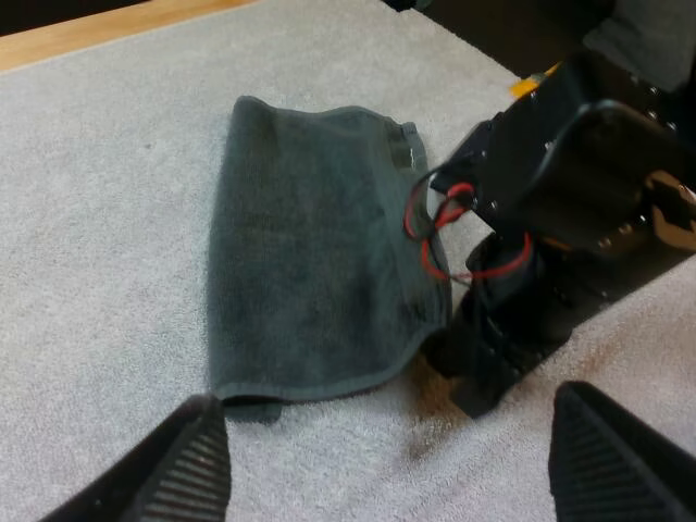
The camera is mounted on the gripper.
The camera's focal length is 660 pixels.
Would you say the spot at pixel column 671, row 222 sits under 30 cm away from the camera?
Yep.
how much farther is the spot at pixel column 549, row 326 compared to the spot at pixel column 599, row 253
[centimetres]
5.4
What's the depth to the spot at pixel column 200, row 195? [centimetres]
51.5
